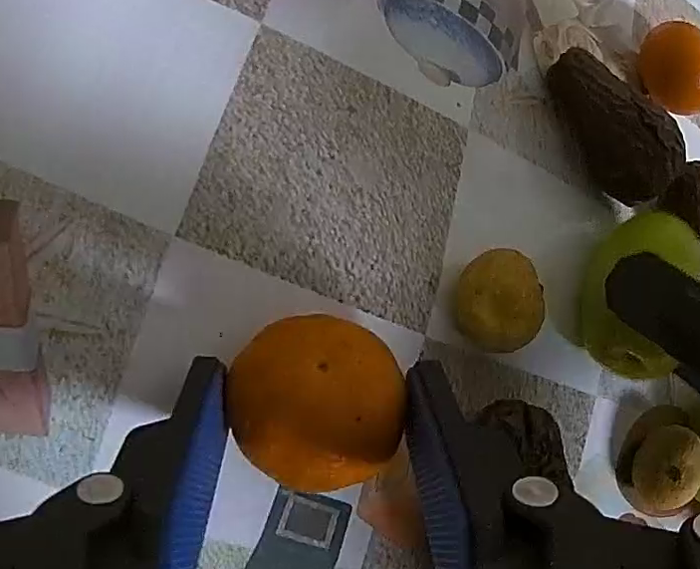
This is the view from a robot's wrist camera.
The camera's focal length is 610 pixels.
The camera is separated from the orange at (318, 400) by 10.8 centimeters.
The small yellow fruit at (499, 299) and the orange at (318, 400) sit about 5.4 centimeters from each other.
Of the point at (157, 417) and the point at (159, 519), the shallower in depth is the point at (159, 519).
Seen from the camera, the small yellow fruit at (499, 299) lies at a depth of 14.0 centimeters.
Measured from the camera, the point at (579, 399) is 17.1 centimeters away.
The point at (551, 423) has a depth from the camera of 14.4 centimeters.
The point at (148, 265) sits 12.5 centimeters from the camera.
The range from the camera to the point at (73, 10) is 12.2 centimeters.
